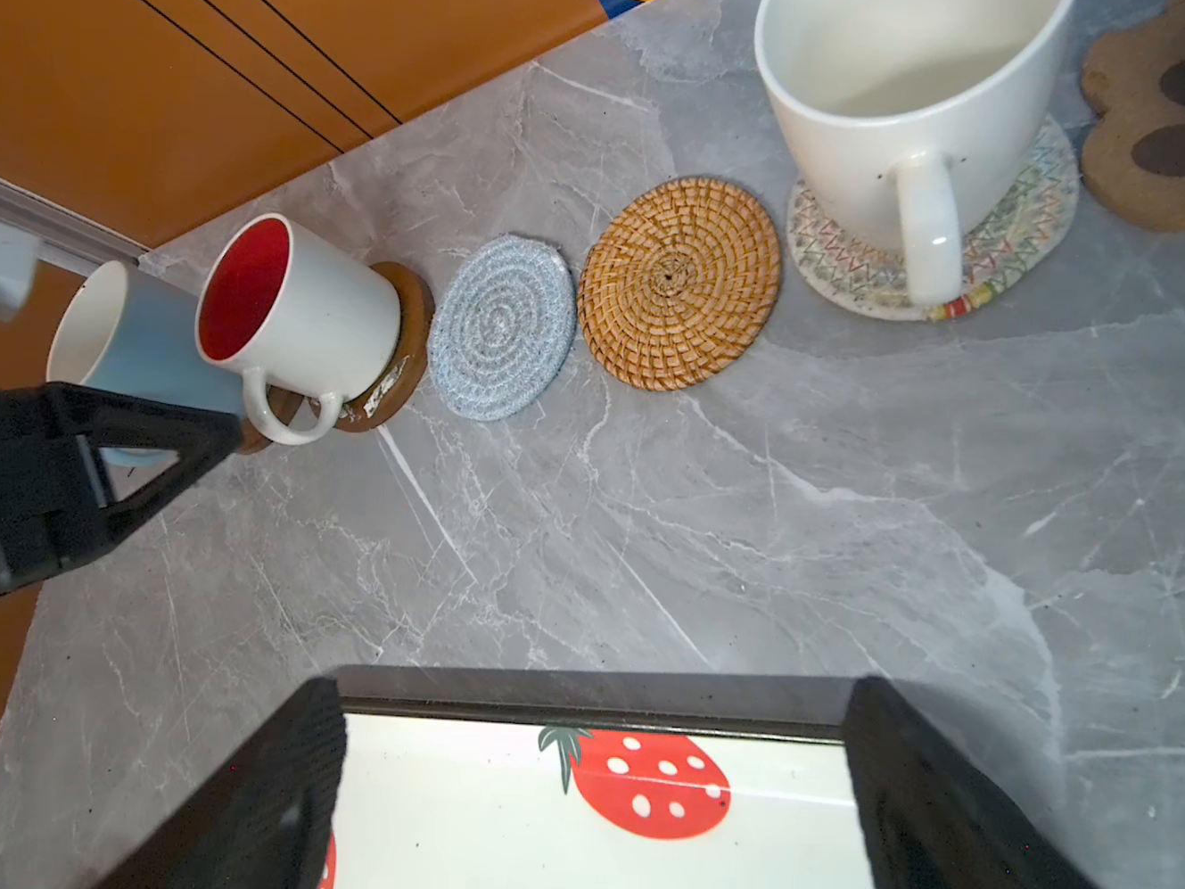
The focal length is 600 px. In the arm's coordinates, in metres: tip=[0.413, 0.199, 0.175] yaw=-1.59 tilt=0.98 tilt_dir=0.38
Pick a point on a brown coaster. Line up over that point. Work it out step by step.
Brown coaster: at (685, 261)
Where the gripper would land: (812, 665)
Error right in the picture: about -0.036 m
Error up in the picture: about 0.171 m
Picture right, in the arm's axes = (cos(yaw), sin(yaw)) = (cos(-1.59), sin(-1.59)) = (-0.019, -1.000)
Picture up, in the arm's axes = (-sin(yaw), cos(yaw)) = (1.000, -0.019)
Move = error right * picture right + error up * picture up = -0.036 * (-0.019, -1.000) + 0.171 * (1.000, -0.019) = (0.172, 0.033) m
Goal = tip + move = (0.413, 0.199) + (0.172, 0.033) = (0.585, 0.232) m
Distance to move = sqrt(0.172^2 + 0.033^2) = 0.175 m
Lined up before the move (within 0.02 m)? 0.175 >= 0.02, so no
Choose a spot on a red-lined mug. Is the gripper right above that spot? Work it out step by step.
Red-lined mug: at (298, 317)
Where the gripper would land: (812, 665)
Error right in the picture: about -0.224 m
Error up in the picture: about 0.156 m
Picture right, in the arm's axes = (cos(yaw), sin(yaw)) = (cos(-1.59), sin(-1.59)) = (-0.019, -1.000)
Picture up, in the arm's axes = (-sin(yaw), cos(yaw)) = (1.000, -0.019)
Move = error right * picture right + error up * picture up = -0.224 * (-0.019, -1.000) + 0.156 * (1.000, -0.019) = (0.160, 0.221) m
Goal = tip + move = (0.413, 0.199) + (0.160, 0.221) = (0.573, 0.420) m
Distance to move = sqrt(0.160^2 + 0.221^2) = 0.273 m
Lined up (within 0.02 m)? 0.273 >= 0.02, so no
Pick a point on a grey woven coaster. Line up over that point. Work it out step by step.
Grey woven coaster: at (500, 340)
Where the gripper would land: (812, 665)
Error right in the picture: about -0.149 m
Error up in the picture: about 0.156 m
Picture right, in the arm's axes = (cos(yaw), sin(yaw)) = (cos(-1.59), sin(-1.59)) = (-0.019, -1.000)
Picture up, in the arm's axes = (-sin(yaw), cos(yaw)) = (1.000, -0.019)
Move = error right * picture right + error up * picture up = -0.149 * (-0.019, -1.000) + 0.156 * (1.000, -0.019) = (0.159, 0.146) m
Goal = tip + move = (0.413, 0.199) + (0.159, 0.146) = (0.572, 0.345) m
Distance to move = sqrt(0.159^2 + 0.146^2) = 0.216 m
Lined up before the move (within 0.02 m)? 0.216 >= 0.02, so no
